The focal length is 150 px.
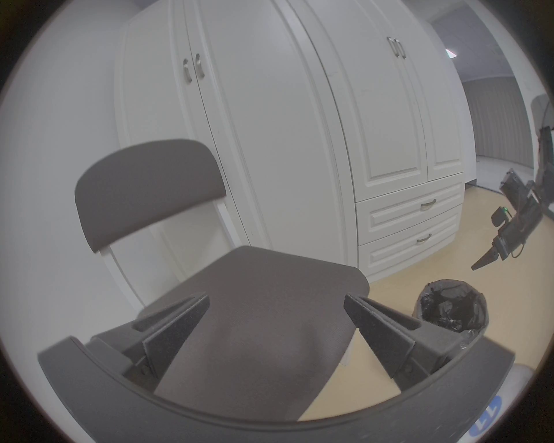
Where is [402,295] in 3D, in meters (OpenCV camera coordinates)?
(0.572, 0.333, 0.503)

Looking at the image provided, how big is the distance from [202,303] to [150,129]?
2.029ft

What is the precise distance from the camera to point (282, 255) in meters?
0.343

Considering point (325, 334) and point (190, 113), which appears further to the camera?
point (190, 113)

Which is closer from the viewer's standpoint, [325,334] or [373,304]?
[373,304]

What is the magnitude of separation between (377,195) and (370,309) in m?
0.547

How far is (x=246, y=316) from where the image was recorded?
0.658 feet

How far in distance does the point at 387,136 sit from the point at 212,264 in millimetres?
703

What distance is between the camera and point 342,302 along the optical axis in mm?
181

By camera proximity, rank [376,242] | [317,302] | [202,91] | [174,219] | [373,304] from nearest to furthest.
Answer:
[373,304] → [317,302] → [202,91] → [174,219] → [376,242]

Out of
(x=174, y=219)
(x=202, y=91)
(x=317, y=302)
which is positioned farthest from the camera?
(x=174, y=219)

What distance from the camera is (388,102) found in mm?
360

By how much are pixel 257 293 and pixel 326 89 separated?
58.2cm

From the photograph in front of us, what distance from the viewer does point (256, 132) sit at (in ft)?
1.332

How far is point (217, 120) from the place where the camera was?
386 millimetres

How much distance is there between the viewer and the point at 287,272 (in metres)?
0.277

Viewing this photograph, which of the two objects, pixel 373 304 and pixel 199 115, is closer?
pixel 373 304

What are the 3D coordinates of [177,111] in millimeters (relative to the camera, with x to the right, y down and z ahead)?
(-322, -364, 364)

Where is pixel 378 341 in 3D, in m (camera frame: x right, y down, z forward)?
(0.050, 0.058, 0.051)

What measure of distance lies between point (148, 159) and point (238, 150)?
9.94 inches

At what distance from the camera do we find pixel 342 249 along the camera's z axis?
553 mm

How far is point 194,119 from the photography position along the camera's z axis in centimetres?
38.0

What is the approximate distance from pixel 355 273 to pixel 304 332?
128mm
